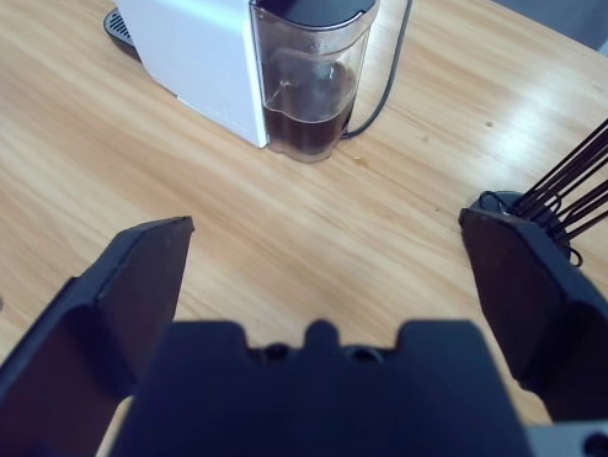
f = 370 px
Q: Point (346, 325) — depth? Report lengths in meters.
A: Close to 0.340 meters.
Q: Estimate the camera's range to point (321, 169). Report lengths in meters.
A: I'd estimate 0.414 meters.
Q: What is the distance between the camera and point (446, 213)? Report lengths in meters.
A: The depth is 0.393 meters.
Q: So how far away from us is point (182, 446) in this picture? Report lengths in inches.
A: I'd say 1.7 inches.
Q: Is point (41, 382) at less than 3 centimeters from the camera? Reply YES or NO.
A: NO
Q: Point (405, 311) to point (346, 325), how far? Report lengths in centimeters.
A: I'd say 6.0 centimeters.
